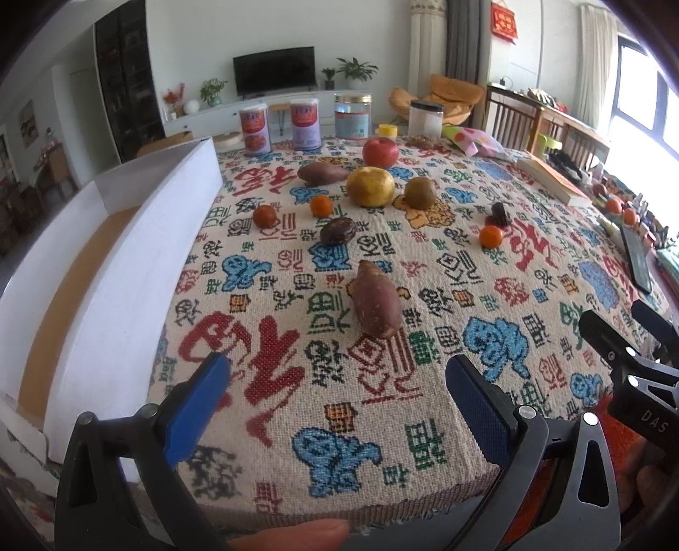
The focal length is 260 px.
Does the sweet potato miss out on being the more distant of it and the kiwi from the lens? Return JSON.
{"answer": "yes"}

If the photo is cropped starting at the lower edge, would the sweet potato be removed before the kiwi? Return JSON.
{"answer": "yes"}

